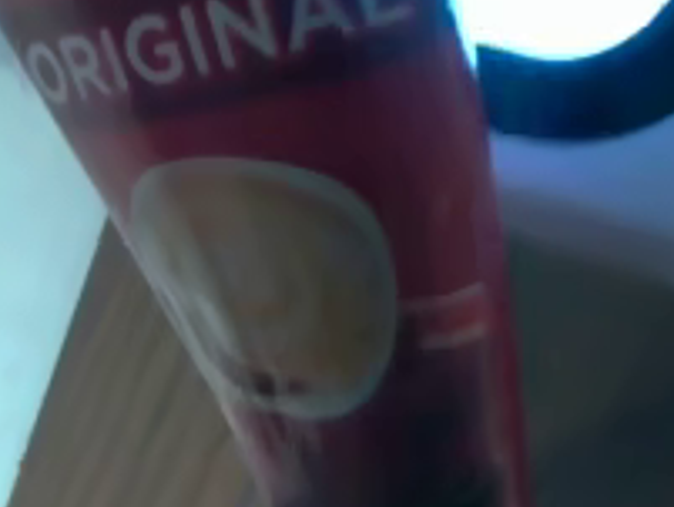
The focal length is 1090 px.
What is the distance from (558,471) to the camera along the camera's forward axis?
16.5 centimetres

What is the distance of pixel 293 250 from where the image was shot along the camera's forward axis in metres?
0.060

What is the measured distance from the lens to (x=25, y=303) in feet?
0.863

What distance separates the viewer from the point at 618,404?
0.516ft

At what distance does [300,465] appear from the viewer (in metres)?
0.065

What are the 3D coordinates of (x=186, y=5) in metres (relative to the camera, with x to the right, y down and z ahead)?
(-0.007, -0.012, 0.055)

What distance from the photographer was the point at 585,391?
0.161m

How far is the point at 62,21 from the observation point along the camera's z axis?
0.187 ft

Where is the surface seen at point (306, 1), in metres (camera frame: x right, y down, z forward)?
(-0.001, -0.013, 0.054)

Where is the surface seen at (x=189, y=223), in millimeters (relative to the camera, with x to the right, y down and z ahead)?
(-8, -2, 60)

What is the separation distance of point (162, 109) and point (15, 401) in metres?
0.232

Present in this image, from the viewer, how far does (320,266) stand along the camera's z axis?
0.060 m

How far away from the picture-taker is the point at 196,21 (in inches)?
2.18
